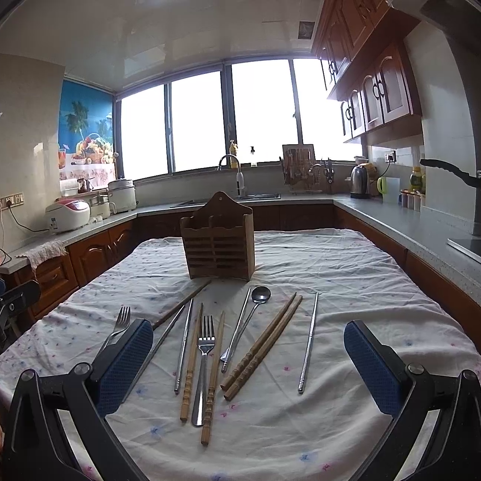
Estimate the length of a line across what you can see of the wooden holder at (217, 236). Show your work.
Actual size ~ 19.0 cm
Edges: (215, 193), (218, 276)
Apparent size = sqrt((218 - 215)**2 + (276 - 193)**2) = 83 px
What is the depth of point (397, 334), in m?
0.26
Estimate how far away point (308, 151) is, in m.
1.69
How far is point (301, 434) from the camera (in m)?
0.16
